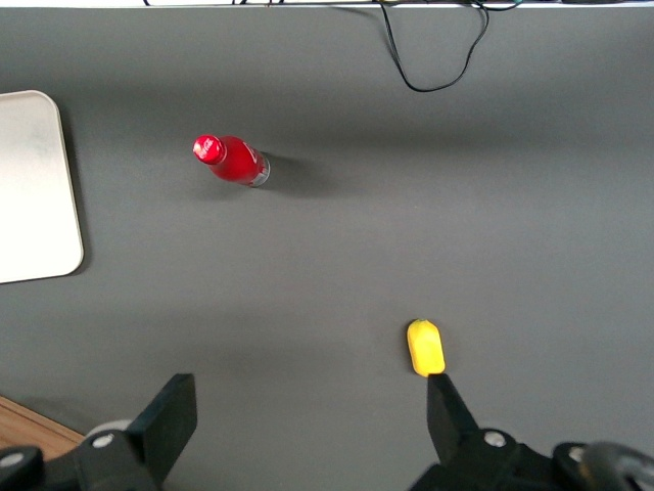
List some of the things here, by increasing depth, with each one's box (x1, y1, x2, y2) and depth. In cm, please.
- red bottle: [193, 135, 270, 187]; 42.5 cm
- yellow plastic object: [407, 319, 446, 377]; 57.8 cm

